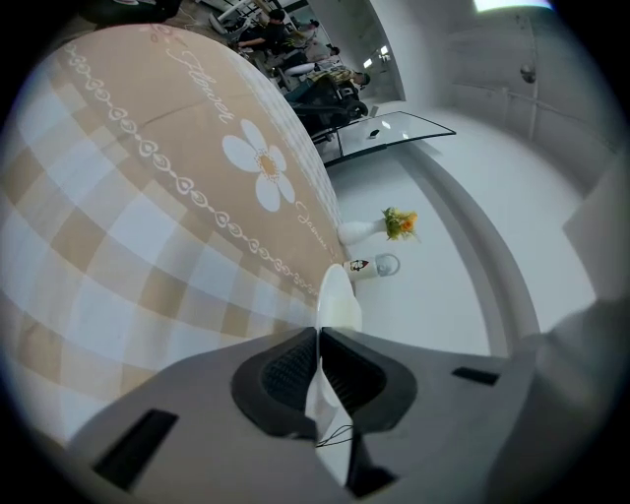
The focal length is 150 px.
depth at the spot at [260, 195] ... 8.3 in
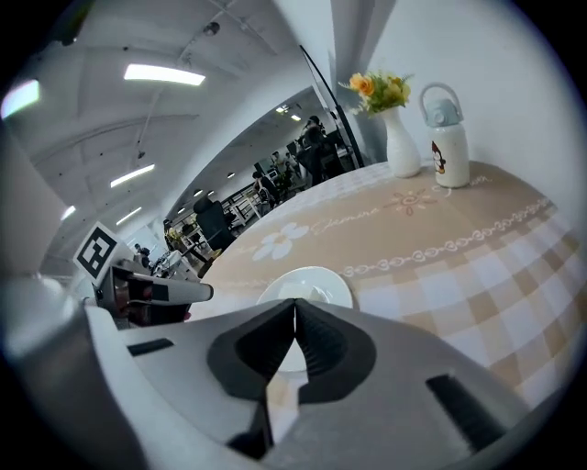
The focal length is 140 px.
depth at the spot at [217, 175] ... 147.3 in
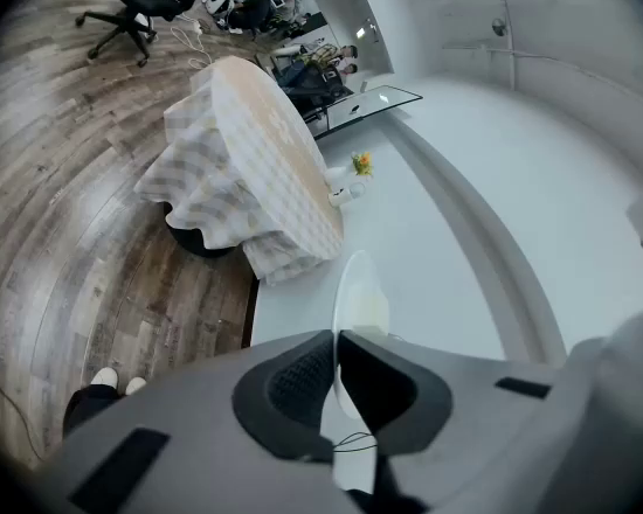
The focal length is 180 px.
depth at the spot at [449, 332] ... 22.8 in
